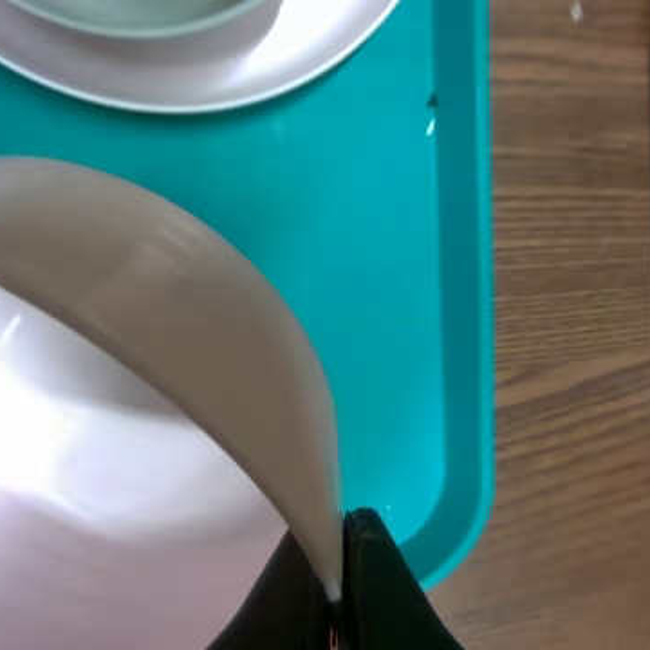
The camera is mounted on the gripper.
Prompt: How far left/right, up/down and in/out from the fingertips is the white plate at column 219, row 69?
(A) 4 cm to the left, 6 cm up and 14 cm forward
(B) 4 cm to the right, 6 cm up and 14 cm forward
(C) 4 cm to the right, 6 cm down and 14 cm forward
(D) 4 cm to the left, 6 cm down and 14 cm forward
Response: (A) 4 cm to the left, 6 cm up and 14 cm forward

Prompt: To aim straight at the teal tray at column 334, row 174, how far up or down in the gripper frame should the gripper travel?
(A) 3 cm down
(B) 3 cm up
Response: (B) 3 cm up

Prompt: How far should I advance the hand so its fingertips are level with the teal tray?
(A) 9 cm
(B) 15 cm
(C) 26 cm
(D) 45 cm
Response: (B) 15 cm

